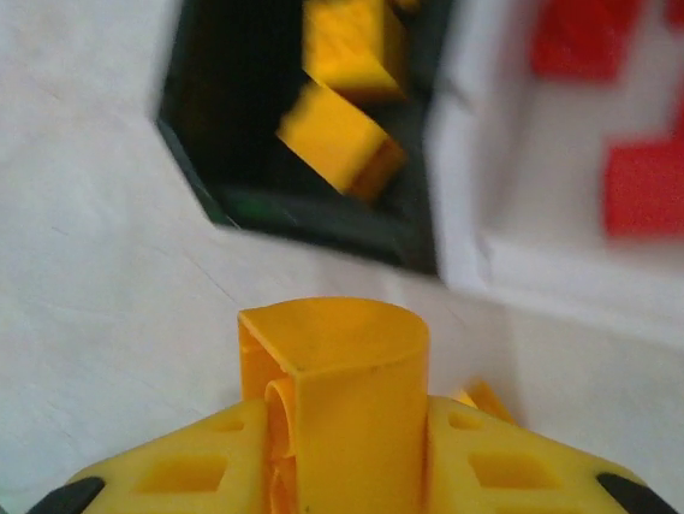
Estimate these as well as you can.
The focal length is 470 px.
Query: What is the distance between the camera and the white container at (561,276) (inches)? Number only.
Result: 6.0
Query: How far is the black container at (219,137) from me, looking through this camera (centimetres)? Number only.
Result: 21.2
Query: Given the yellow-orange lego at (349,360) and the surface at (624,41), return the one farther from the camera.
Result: surface at (624,41)
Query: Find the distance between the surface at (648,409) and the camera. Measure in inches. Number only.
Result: 6.9
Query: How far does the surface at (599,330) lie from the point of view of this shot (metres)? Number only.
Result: 0.183
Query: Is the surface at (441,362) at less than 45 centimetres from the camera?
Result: yes
